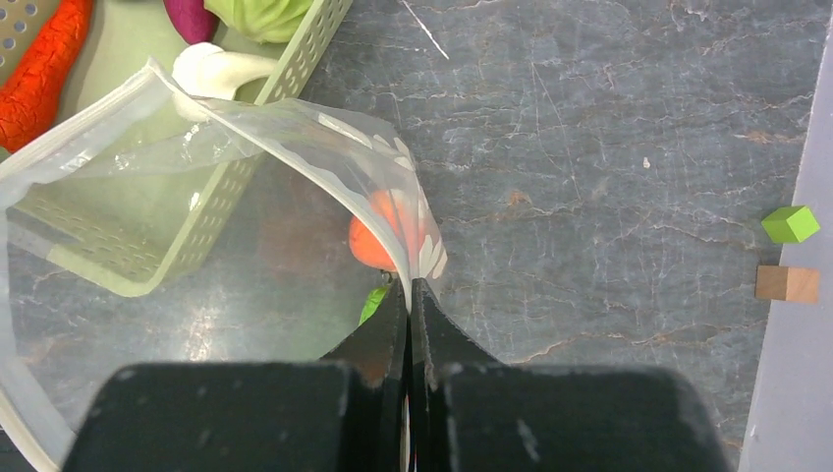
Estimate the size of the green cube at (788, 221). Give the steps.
True size ≈ 3.4 cm
Edge pixels: (780, 208), (801, 242)
Size in the image = √((801 - 780)² + (242 - 208)²) = 40 px
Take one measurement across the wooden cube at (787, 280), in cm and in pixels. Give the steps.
True size ≈ 2.9 cm
Edge pixels: (786, 301), (789, 266)
Size in the image = √((789 - 786)² + (301 - 266)²) = 35 px
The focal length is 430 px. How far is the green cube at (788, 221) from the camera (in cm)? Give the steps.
Depth = focal length × true size / size in the image = 430 × 3.4 / 40 = 36.5 cm
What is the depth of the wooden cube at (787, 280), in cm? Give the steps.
Depth = focal length × true size / size in the image = 430 × 2.9 / 35 = 35.6 cm
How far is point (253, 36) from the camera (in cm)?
30.7
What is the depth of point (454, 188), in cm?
36.2
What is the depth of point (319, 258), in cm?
35.0
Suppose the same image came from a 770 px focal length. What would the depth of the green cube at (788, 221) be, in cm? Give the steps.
Depth = focal length × true size / size in the image = 770 × 3.4 / 40 = 65.5 cm
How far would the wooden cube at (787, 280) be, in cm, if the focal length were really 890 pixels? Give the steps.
Depth = focal length × true size / size in the image = 890 × 2.9 / 35 = 73.7 cm
